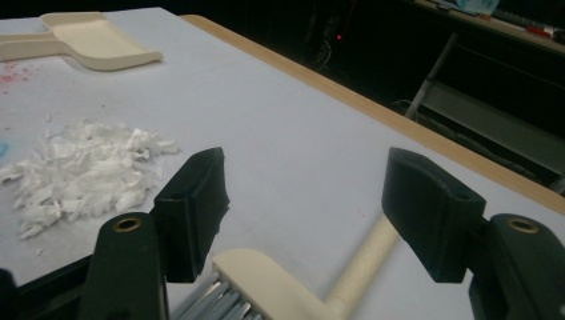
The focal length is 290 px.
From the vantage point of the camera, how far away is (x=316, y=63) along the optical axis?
6.335 ft

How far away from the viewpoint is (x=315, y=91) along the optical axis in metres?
0.457

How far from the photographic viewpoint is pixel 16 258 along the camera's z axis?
0.189 m

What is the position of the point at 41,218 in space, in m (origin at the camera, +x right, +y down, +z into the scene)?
(-0.174, 0.042, 0.209)

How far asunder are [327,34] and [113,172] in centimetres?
187.3

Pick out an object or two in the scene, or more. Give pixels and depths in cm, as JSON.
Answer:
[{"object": "brush", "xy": [267, 280], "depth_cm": 20.8}]

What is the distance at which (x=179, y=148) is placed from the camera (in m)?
0.297

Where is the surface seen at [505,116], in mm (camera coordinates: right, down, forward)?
(1075, -207, 1380)

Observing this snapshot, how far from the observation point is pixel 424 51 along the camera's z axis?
1.493 m

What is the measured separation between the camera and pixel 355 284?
0.733 feet

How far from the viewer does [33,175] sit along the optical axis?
0.224 m

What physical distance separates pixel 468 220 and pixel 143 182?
0.790 ft

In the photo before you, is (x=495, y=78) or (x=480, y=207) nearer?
(x=480, y=207)

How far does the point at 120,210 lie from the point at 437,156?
0.373 meters

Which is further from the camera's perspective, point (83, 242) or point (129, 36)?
point (129, 36)

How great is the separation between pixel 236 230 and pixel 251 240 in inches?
0.60

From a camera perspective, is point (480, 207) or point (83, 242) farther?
point (83, 242)

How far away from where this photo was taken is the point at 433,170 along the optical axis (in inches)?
3.23
